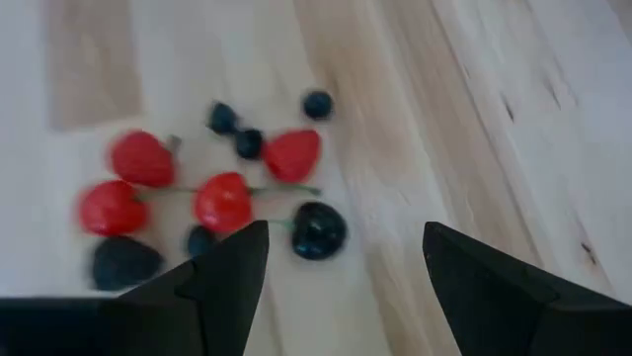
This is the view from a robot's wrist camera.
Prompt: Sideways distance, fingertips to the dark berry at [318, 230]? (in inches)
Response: For the dark berry at [318, 230]: 0.4 inches to the left.

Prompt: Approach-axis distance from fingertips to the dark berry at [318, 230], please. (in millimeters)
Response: 16 millimeters more.

